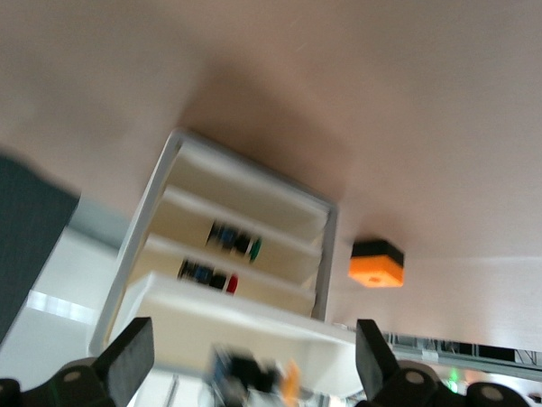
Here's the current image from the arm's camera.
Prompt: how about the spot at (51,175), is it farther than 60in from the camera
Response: no

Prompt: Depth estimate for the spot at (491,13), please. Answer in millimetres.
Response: about 254mm

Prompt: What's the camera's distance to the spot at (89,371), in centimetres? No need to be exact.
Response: about 11cm

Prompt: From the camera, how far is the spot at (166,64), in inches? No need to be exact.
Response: about 15in

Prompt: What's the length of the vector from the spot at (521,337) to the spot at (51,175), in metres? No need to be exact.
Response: about 1.31m

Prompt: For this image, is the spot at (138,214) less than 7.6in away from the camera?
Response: no

